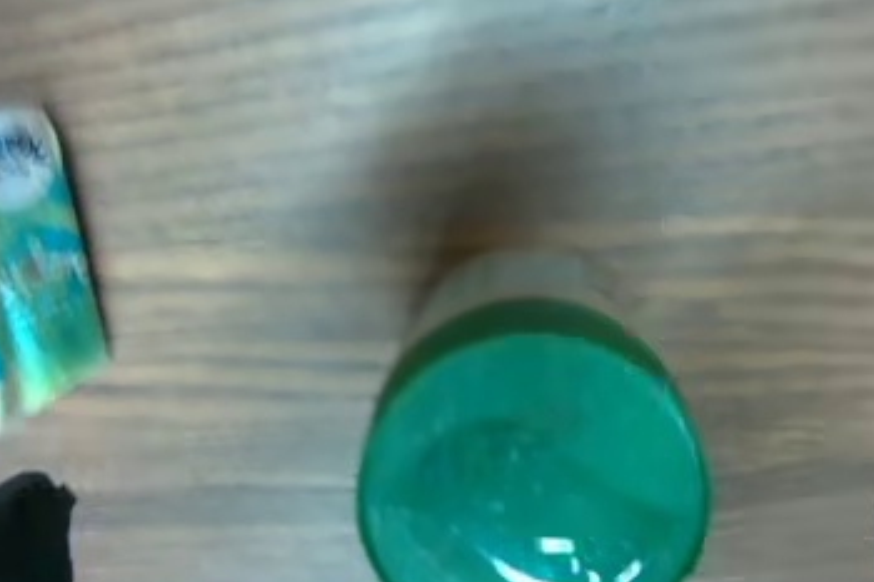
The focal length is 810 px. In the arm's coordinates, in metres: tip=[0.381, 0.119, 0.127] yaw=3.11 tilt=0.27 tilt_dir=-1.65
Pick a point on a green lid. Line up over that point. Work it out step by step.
Green lid: pixel (535, 480)
Going straight down, the gripper lands at: (494, 398)
Error right in the image ≈ 0.007 m
Error up in the image ≈ -0.013 m
Image right, in the arm's axes = (cos(yaw), sin(yaw)) = (cos(3.11), sin(3.11)) = (-1.000, 0.032)
Image up, in the arm's axes = (-sin(yaw), cos(yaw)) = (-0.032, -1.000)
Move = error right × image right + error up × image up = 0.007 × (-1.000, 0.032) + (-0.013) × (-0.032, -1.000) = (-0.007, 0.013) m
Target = tip + move = (0.381, 0.119) + (-0.007, 0.013) = (0.374, 0.132) m
Length of the move = √((-0.007)² + 0.013²) = 0.015 m
Lined up before the move (within 0.02 m)? 0.015 < 0.02, so yes
